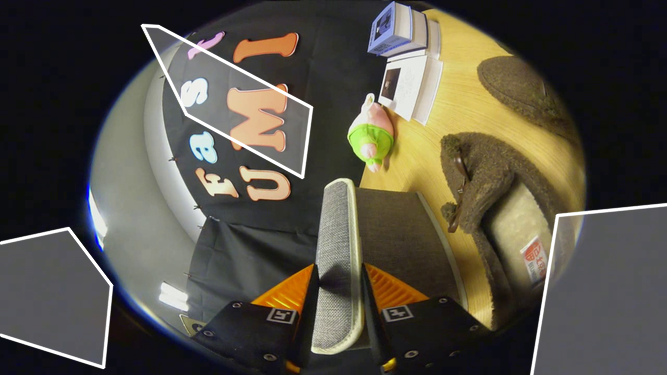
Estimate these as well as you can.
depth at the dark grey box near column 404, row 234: 20.1 cm
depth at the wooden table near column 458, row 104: 16.5 cm
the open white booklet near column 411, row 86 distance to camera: 24.0 cm
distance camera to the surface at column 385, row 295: 8.7 cm
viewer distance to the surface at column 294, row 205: 103.3 cm
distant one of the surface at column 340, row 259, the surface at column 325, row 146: the surface at column 325, row 146
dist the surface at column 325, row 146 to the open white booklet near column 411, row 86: 54.0 cm
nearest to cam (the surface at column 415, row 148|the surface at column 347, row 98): the surface at column 415, row 148
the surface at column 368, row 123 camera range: 37.0 cm
